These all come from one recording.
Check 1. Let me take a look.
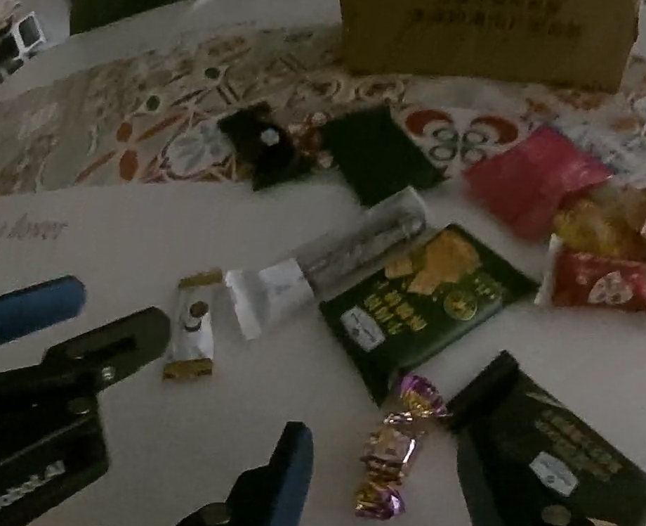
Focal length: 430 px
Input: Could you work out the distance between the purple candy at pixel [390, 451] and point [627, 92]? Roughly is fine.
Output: about 35 cm
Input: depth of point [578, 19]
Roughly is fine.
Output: about 24 cm
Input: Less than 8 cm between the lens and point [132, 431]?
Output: no
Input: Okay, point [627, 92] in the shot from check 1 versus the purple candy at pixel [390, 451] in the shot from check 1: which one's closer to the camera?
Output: the purple candy at pixel [390, 451] in the shot from check 1
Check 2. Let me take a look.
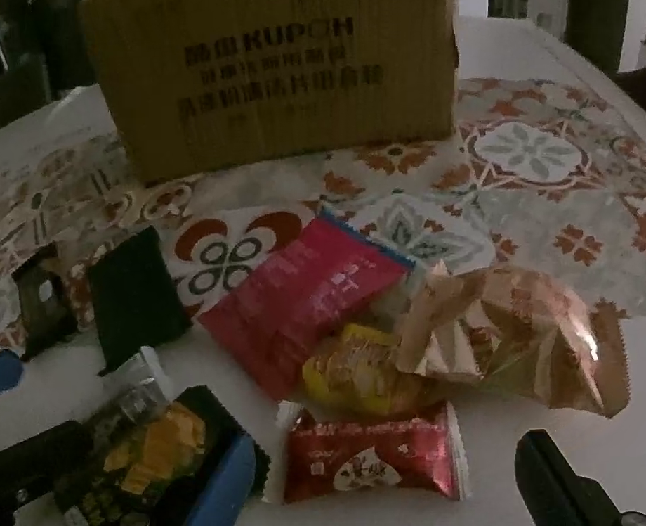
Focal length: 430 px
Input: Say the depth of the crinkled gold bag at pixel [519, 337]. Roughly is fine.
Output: about 12 cm
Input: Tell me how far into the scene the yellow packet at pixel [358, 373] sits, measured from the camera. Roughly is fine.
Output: about 14 cm
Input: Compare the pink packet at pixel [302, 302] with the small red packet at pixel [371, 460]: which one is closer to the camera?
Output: the small red packet
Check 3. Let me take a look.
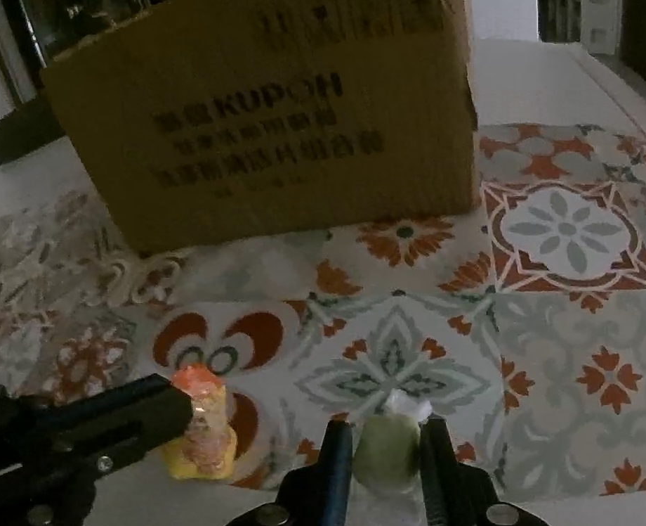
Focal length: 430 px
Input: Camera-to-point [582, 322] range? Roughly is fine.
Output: about 16 cm
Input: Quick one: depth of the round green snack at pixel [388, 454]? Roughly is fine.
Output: about 11 cm
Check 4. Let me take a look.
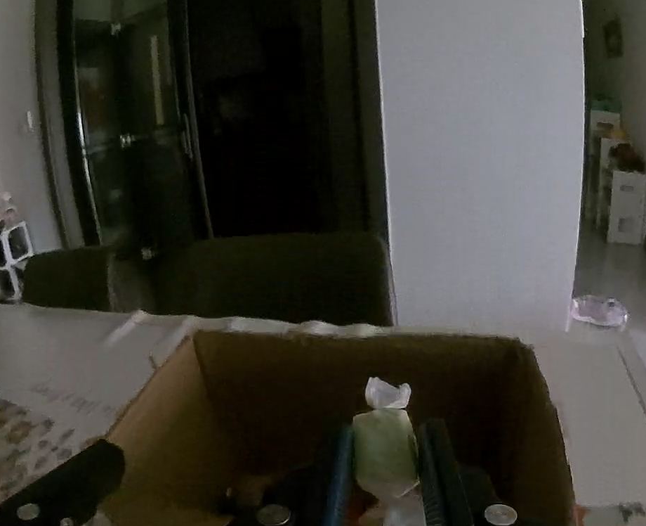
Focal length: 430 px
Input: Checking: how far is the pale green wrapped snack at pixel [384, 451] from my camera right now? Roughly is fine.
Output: about 12 cm
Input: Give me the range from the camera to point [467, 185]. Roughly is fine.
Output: about 120 cm
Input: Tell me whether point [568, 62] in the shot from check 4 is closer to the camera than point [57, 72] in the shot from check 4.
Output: yes
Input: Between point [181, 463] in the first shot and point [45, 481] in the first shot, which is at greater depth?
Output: point [181, 463] in the first shot
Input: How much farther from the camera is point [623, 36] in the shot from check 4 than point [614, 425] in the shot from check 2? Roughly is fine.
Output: 255 cm
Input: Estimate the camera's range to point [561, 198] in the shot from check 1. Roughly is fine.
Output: about 19 cm
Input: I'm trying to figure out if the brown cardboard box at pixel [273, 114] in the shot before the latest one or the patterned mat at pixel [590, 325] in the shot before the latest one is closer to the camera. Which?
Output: the patterned mat
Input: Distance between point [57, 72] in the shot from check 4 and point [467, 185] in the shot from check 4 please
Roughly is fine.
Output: about 184 cm
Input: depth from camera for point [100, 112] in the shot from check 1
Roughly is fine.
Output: about 42 cm
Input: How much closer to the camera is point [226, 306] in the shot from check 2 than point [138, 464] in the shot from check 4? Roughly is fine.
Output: 4 cm
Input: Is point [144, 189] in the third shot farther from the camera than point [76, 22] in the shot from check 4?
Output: no
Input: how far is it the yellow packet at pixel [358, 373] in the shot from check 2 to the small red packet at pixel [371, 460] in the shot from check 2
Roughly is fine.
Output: about 3 cm
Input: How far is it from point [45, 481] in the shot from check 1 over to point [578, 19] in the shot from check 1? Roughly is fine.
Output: about 37 cm
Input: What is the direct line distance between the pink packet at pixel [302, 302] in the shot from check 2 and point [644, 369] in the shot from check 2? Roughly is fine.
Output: about 14 cm
